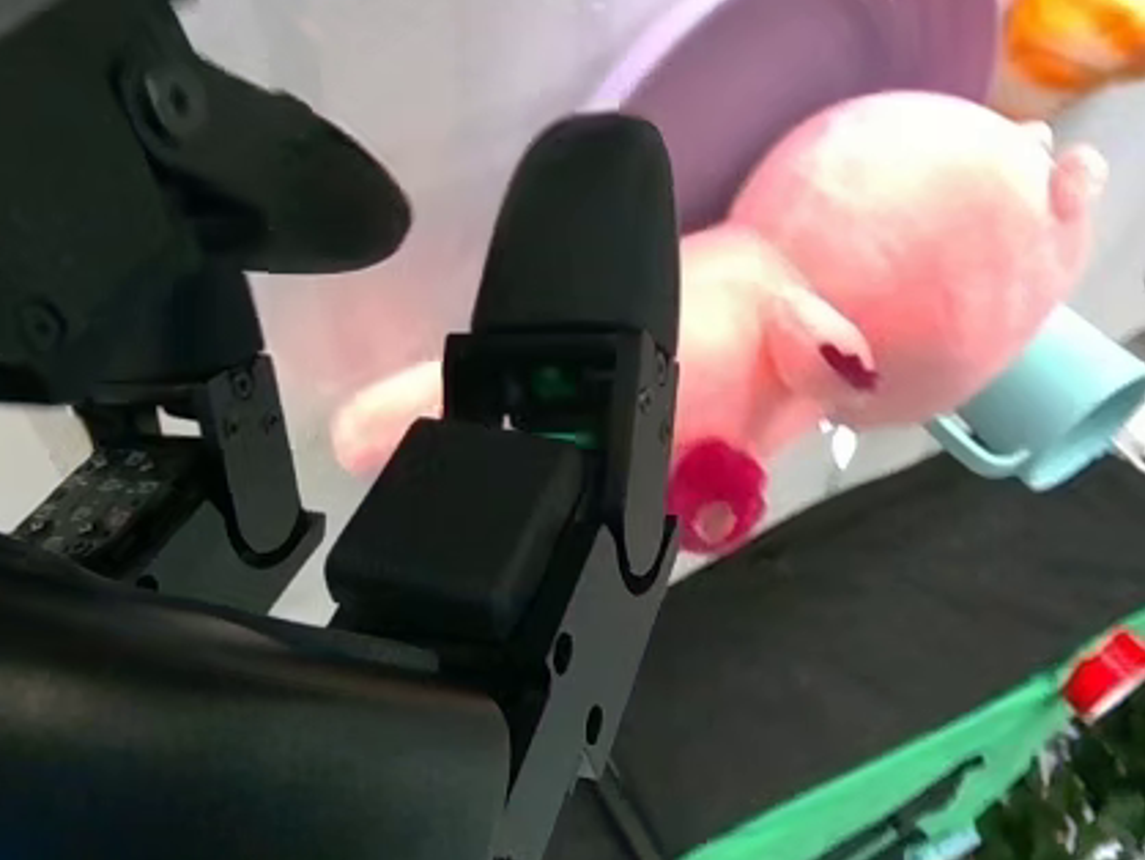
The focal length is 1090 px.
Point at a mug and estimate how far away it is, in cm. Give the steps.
Pixel: (1058, 406)
Endpoints: (977, 473), (1117, 346)
Span in the image = √((1117 − 977)² + (473 − 346)²) = 189 px
Actual span ≈ 8.3 cm
Depth = focal length × actual span / span in the image = 1090 × 8.3 / 189 = 47.9 cm
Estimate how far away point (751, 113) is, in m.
0.35
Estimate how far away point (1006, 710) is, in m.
0.94
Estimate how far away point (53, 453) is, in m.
0.30
